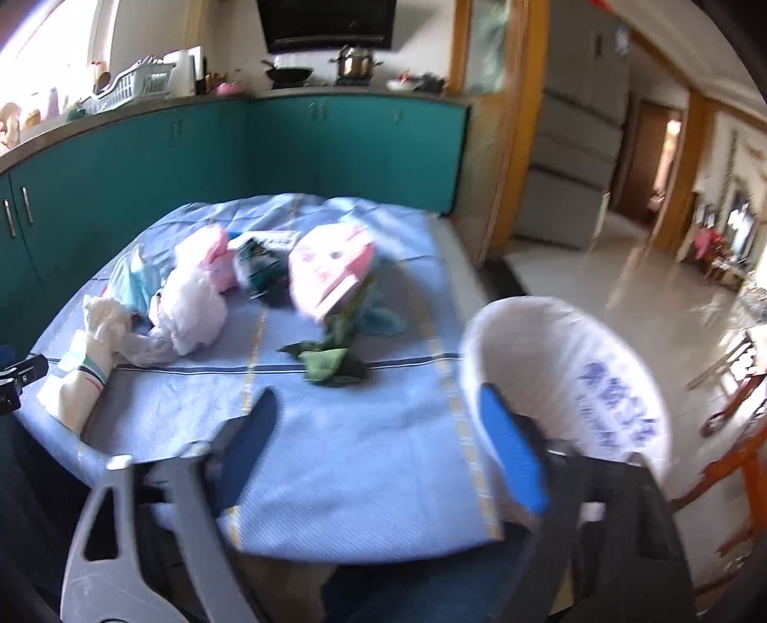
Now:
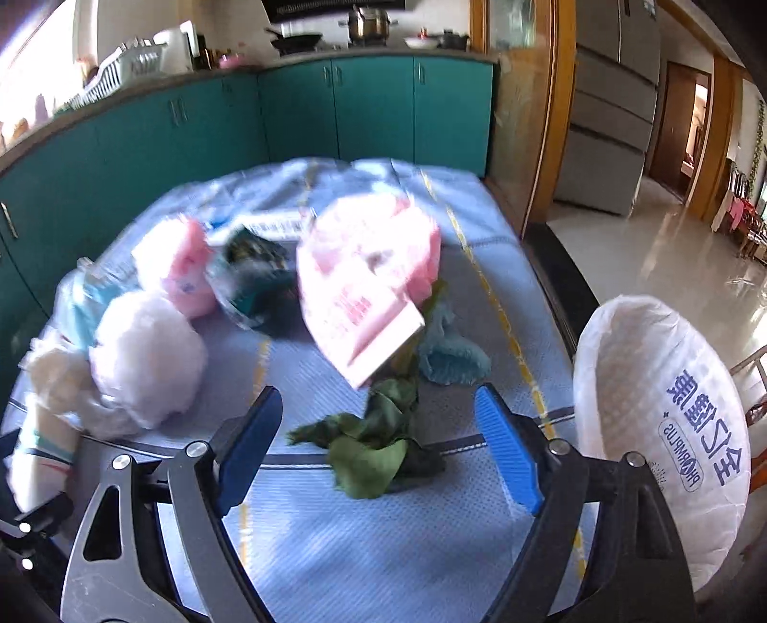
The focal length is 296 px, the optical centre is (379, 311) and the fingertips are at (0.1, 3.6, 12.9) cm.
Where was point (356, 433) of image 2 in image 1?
[317, 348]
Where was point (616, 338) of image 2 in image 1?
[520, 330]
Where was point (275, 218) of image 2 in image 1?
[271, 236]
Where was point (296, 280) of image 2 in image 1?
[288, 269]
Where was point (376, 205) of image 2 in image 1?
[339, 230]
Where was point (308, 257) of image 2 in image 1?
[297, 254]
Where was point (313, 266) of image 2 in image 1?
[300, 258]
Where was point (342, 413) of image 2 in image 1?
[310, 341]
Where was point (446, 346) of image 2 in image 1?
[375, 311]
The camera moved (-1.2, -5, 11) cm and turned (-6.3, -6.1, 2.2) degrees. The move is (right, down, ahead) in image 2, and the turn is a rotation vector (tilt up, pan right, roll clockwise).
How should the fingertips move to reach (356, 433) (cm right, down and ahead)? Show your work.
In image 1: (317, 348)
Lens distortion: too large to triangulate
Depth by eye ≈ 12.2 cm
Right of the camera ≈ -1.0 cm
Down from the camera ≈ 5.4 cm
Offset = (right, down, depth) - fingertips = (-1.0, 5.4, 12.2) - (0.1, 3.6, 12.9) = (-1.1, 1.8, -0.7) cm
Between the fingers? maybe
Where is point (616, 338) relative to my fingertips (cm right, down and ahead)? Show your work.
In image 1: (520, 330)
Lens distortion: too large to triangulate
Depth by eye ≈ 18.6 cm
Right of the camera ≈ 19.6 cm
Down from the camera ≈ 2.3 cm
Offset = (right, down, depth) - fingertips = (19.6, 2.3, 18.6) - (0.1, 3.6, 12.9) = (19.5, -1.3, 5.7) cm
Between the fingers? no
